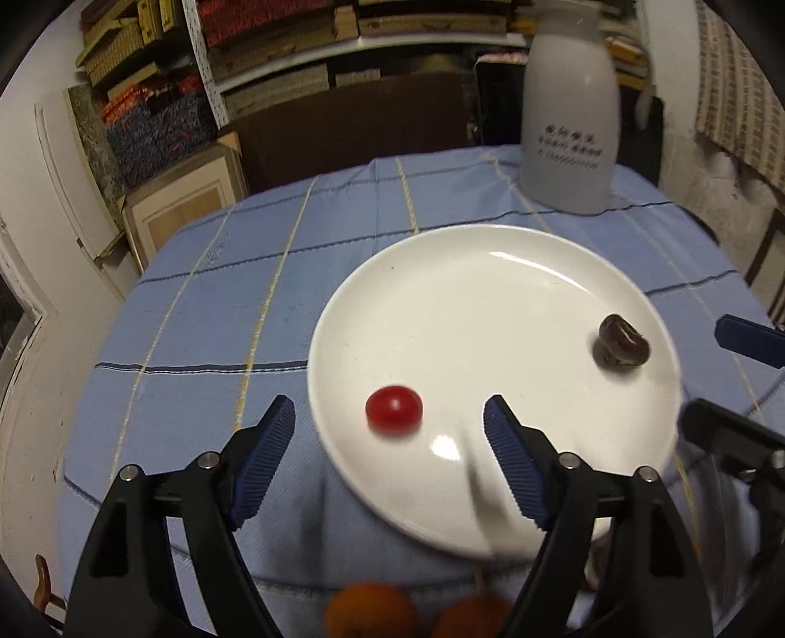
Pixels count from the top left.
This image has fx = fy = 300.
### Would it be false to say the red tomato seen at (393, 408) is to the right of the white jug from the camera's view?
yes

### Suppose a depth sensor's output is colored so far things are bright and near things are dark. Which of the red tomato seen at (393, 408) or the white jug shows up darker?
the red tomato

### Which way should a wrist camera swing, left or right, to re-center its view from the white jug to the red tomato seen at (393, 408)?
left

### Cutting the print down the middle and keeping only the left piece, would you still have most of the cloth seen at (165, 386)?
yes

